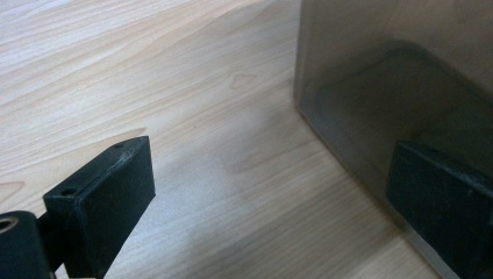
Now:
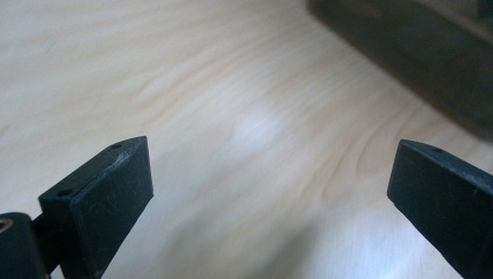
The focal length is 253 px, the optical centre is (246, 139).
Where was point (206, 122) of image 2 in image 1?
out of view
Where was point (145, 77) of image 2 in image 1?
out of view
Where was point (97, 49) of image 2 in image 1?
out of view
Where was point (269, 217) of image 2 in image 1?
out of view
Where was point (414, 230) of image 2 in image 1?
out of view
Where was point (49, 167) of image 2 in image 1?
out of view
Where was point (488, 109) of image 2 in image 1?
out of view
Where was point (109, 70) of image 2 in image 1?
out of view
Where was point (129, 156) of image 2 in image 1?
on the gripper
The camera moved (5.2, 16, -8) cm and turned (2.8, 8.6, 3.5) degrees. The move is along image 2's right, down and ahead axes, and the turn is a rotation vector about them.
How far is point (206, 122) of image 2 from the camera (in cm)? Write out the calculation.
Same point in image 1: out of view, so can't triangulate
Depth by eye ≈ 15.2 cm
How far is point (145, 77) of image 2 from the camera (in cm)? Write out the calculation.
Same point in image 1: out of view, so can't triangulate
Depth by eye ≈ 16.6 cm
